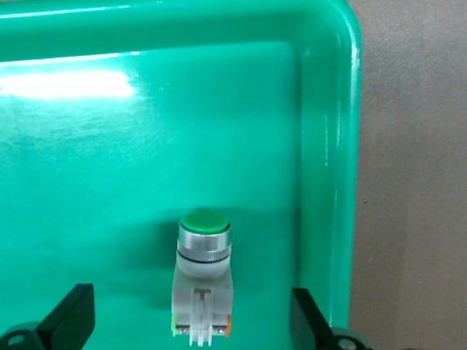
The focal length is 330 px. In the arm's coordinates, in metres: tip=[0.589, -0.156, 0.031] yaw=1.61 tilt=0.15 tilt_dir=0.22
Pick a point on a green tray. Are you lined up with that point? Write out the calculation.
Green tray: pixel (39, 168)
Where the gripper would land: (192, 306)
Gap right in the picture ≈ -0.082 m
Gap up in the picture ≈ 0.064 m
Picture right, in the arm's axes = (cos(yaw), sin(yaw)) = (cos(1.61), sin(1.61)) = (-0.039, 0.999)
Picture up, in the arm's axes = (-sin(yaw), cos(yaw)) = (-0.999, -0.039)
Move = gap right × picture right + gap up × picture up = -0.082 × (-0.039, 0.999) + 0.064 × (-0.999, -0.039) = (-0.061, -0.084) m
New position = tip + move = (0.589, -0.156) + (-0.061, -0.084) = (0.528, -0.240) m
Length of the move = √((-0.061)² + (-0.084)²) = 0.104 m
Lined up (within 0.02 m)? 0.104 ≥ 0.02, so no
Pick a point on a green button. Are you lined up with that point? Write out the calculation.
Green button: pixel (203, 279)
Where the gripper would land: (192, 306)
Gap right in the picture ≈ 0.006 m
Gap up in the picture ≈ 0.013 m
Picture right, in the arm's axes = (cos(yaw), sin(yaw)) = (cos(1.61), sin(1.61)) = (-0.039, 0.999)
Picture up, in the arm's axes = (-sin(yaw), cos(yaw)) = (-0.999, -0.039)
Move = gap right × picture right + gap up × picture up = 0.006 × (-0.039, 0.999) + 0.013 × (-0.999, -0.039) = (-0.013, 0.005) m
New position = tip + move = (0.589, -0.156) + (-0.013, 0.005) = (0.576, -0.151) m
Length of the move = √((-0.013)² + 0.005²) = 0.014 m
Lined up (within 0.02 m)? 0.014 < 0.02, so yes
